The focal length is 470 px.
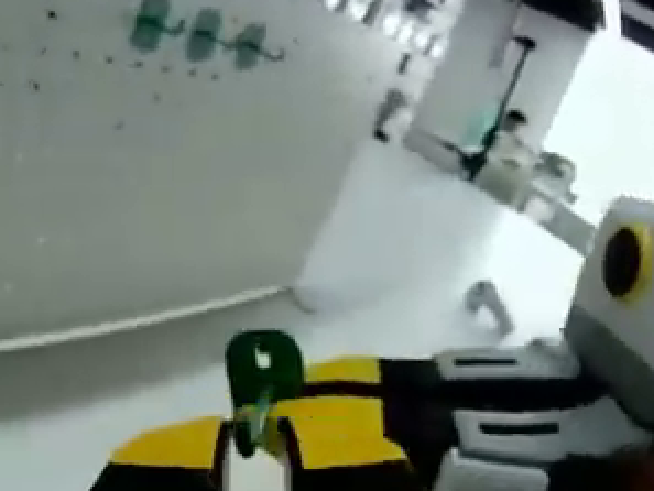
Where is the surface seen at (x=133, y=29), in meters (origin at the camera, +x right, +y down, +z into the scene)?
(-0.135, -0.154, 0.288)

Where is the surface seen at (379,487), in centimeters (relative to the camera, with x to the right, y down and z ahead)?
(1.0, 4.2, 7.3)

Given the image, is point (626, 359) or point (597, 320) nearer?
point (626, 359)

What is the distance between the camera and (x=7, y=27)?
8.58 inches

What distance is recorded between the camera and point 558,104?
4.933 meters

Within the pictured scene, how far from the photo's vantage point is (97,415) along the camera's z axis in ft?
1.182

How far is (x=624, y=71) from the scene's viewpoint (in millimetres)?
4475

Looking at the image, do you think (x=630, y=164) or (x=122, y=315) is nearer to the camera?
(x=122, y=315)

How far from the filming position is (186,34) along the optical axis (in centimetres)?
32.3

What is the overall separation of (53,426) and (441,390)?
33.2cm

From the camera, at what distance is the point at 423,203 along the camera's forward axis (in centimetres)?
138.2

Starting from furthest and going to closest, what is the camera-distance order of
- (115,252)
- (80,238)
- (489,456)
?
(115,252), (80,238), (489,456)

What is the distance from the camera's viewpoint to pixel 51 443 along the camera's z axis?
0.312m

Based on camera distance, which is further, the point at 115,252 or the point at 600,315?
the point at 115,252

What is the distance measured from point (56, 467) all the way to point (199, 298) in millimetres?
277

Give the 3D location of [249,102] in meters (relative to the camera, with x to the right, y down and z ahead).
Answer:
(-0.070, -0.132, 0.415)

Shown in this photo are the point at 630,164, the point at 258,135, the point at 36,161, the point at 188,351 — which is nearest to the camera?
the point at 36,161

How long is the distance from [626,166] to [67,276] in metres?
5.725

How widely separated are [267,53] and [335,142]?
0.585ft

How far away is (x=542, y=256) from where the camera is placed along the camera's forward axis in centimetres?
146.9

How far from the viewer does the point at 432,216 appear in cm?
130.0

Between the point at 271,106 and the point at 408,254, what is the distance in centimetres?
60.8

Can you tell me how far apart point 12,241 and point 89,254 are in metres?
0.078
